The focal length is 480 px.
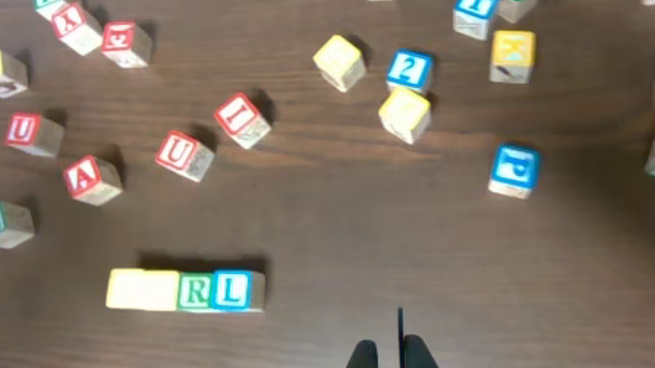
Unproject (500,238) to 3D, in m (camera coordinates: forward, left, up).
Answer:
(0.357, -0.135, -0.042)

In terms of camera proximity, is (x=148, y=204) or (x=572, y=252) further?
(x=148, y=204)

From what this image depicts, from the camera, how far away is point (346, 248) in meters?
0.386

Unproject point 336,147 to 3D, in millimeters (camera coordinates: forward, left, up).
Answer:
(413, -9, 31)

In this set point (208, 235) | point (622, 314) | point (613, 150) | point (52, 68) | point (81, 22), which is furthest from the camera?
point (52, 68)

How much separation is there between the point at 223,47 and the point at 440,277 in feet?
0.968

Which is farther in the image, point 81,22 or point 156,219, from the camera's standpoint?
point 81,22

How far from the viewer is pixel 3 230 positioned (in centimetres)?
43.6

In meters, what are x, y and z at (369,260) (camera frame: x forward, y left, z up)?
(0.378, -0.035, -0.061)

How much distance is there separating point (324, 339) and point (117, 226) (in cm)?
21.4

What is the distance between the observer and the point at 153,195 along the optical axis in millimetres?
443

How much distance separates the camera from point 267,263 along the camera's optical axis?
399 mm

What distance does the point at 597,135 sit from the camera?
36.0 cm

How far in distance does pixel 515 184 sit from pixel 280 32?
260mm

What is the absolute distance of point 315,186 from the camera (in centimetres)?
40.7

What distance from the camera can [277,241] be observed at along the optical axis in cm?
40.2

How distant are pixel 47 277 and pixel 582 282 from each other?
0.452 meters

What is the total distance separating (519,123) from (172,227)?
0.309m

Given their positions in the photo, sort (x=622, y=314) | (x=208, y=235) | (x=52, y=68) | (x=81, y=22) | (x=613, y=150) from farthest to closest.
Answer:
(x=52, y=68) > (x=81, y=22) > (x=208, y=235) > (x=613, y=150) > (x=622, y=314)

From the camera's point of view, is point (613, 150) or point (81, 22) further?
point (81, 22)

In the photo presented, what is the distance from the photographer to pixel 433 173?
0.385 m

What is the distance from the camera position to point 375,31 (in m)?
0.435

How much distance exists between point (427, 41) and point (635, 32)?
6.84 inches
